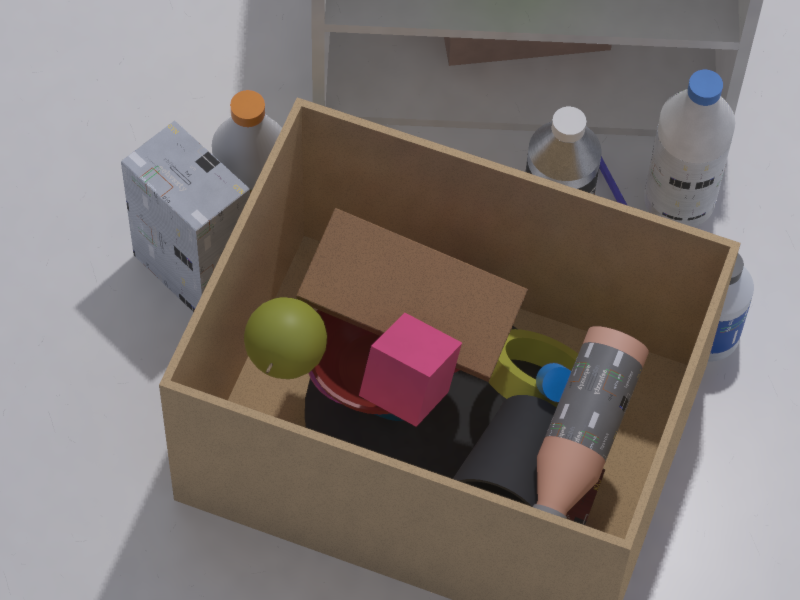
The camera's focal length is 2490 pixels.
Prompt: The bottle at (587, 418) — depth (meters)? Number only.
Response: 2.06

Prompt: What distance separates the cylinder at (552, 380) from the camera (meters)? Number only.
Response: 2.12

Prompt: From this vantage point, how far off is the block at (410, 369) (meters)? Number only.
Response: 2.02

